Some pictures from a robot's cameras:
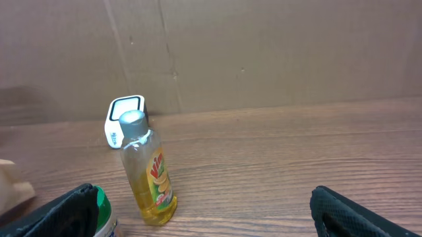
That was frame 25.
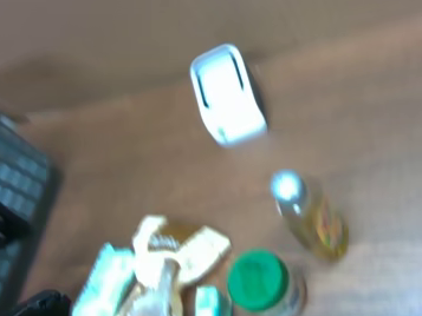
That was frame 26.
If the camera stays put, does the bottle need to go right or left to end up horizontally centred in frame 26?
Left
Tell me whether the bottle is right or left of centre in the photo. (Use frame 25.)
Left
